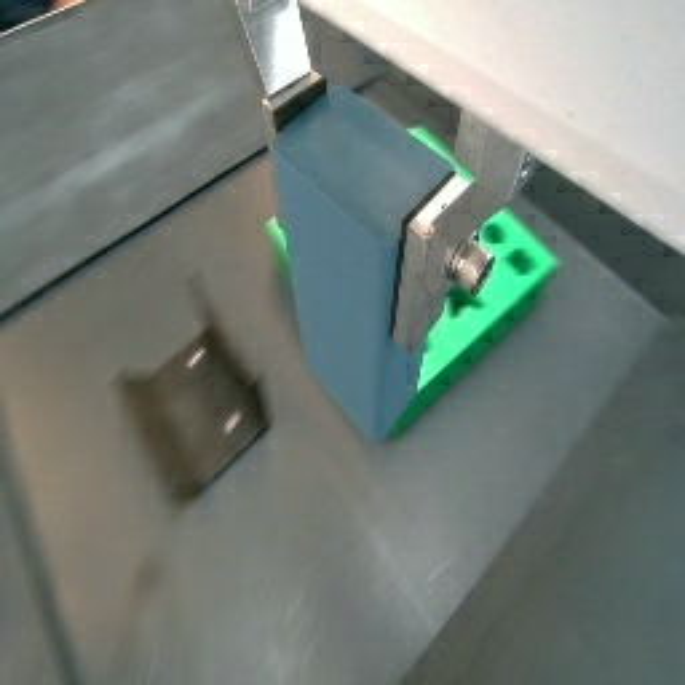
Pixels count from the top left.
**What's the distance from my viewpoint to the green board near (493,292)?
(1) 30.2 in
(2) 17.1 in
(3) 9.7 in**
(2)

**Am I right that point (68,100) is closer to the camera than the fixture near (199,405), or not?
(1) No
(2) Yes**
(1)

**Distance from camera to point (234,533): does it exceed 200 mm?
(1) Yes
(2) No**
(1)

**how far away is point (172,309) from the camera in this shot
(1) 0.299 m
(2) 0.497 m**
(2)

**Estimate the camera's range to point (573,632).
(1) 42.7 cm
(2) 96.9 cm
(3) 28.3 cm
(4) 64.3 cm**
(3)

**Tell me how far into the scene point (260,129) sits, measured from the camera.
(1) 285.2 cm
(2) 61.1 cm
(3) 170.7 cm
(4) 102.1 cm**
(2)

